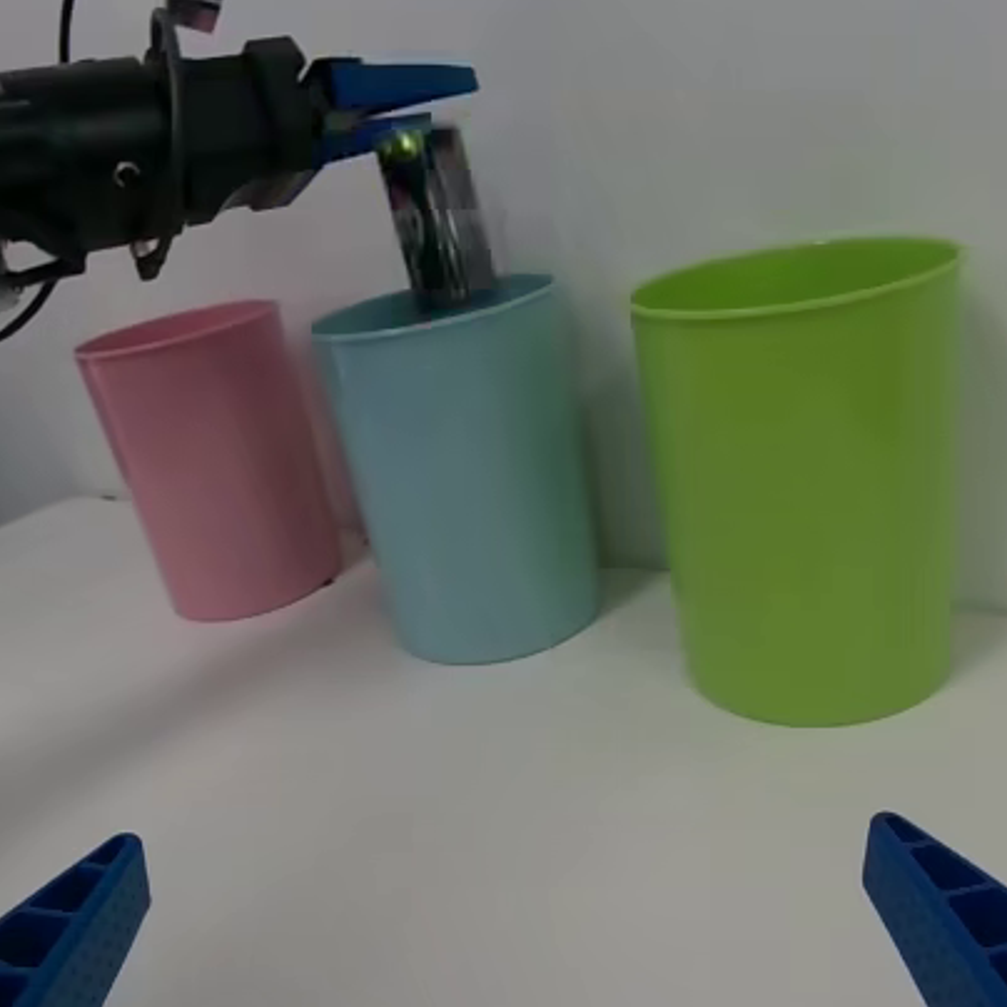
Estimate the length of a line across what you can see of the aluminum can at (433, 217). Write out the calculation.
Actual size ~ 4.7 cm
Opposite edges: (394, 228), (477, 207)
Size in the image = sqrt((477 - 394)**2 + (228 - 207)**2) = 86 px
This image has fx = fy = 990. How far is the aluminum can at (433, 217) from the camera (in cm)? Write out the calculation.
Distance from the camera = focal length * actual size / size in the image = 990 * 4.7 / 86 = 54.1 cm
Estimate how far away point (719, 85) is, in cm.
50.4
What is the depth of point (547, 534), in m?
0.580
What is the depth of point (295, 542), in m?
0.748
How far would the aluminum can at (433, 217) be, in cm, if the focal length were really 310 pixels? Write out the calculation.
Distance from the camera = focal length * actual size / size in the image = 310 * 4.7 / 86 = 16.9 cm
